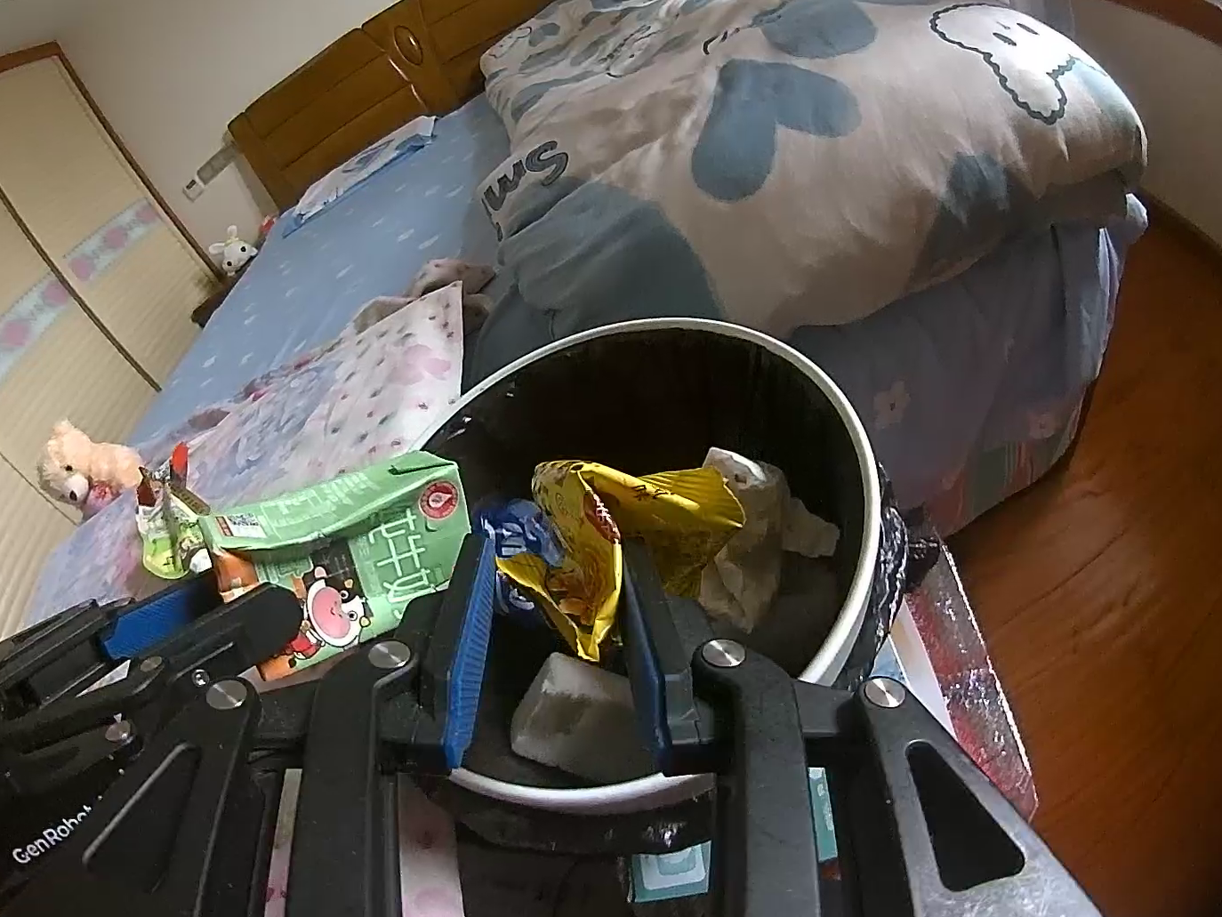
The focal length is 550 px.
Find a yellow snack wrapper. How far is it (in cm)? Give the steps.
Location: (682, 515)
Edge pixels: (540, 600), (682, 470)
Size in pixels = sqrt((682 - 540)^2 + (600 - 470)^2) = 193 px
Physical size: about 4.8 cm
Depth = focal length * physical size / size in pixels = 550 * 4.8 / 193 = 13.7 cm
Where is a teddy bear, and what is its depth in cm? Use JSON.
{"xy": [84, 471], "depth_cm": 60.1}
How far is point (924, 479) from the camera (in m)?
0.44
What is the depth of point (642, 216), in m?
0.31
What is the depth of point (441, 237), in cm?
82.8
